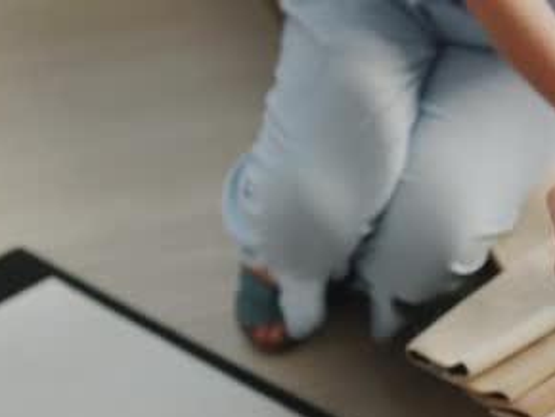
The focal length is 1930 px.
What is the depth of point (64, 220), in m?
1.953
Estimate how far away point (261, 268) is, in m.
1.768
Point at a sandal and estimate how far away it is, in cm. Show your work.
Location: (261, 314)
Endpoints: (242, 268), (276, 352)
Size in pixels = sqrt((276 - 242)**2 + (352 - 268)**2) = 91 px
Actual size ~ 8.4 cm
Distance = focal length * actual size / size in pixels = 1930 * 8.4 / 91 = 178.2 cm
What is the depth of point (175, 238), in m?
1.932
